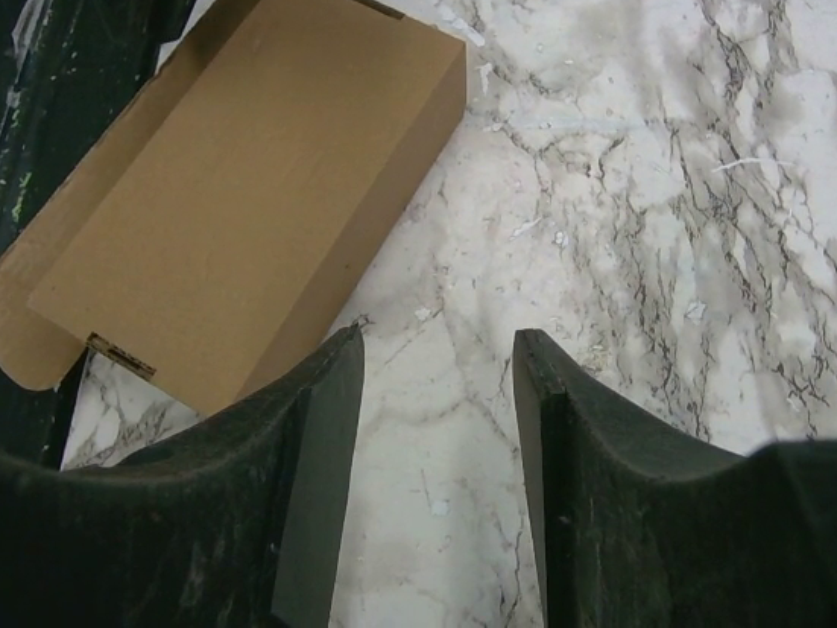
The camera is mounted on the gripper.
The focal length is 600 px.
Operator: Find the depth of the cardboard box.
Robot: The cardboard box sits 0.227m from the camera.
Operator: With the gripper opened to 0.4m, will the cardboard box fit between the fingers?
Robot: Yes
